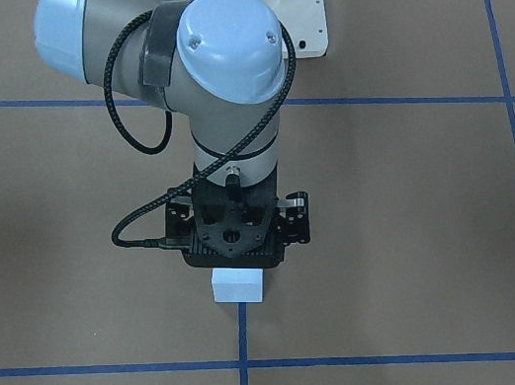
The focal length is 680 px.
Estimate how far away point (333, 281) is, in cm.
88.8
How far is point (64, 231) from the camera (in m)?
0.896
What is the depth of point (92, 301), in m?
0.858
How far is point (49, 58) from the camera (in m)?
0.531
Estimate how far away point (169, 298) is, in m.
0.865
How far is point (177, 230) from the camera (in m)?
0.700
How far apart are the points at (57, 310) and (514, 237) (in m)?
0.607
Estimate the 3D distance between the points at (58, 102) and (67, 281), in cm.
28.7
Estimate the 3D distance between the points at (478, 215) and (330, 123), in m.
0.250
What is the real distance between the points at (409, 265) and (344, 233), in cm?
9.7
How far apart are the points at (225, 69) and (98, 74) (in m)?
0.113
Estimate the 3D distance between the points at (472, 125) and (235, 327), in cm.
46.7
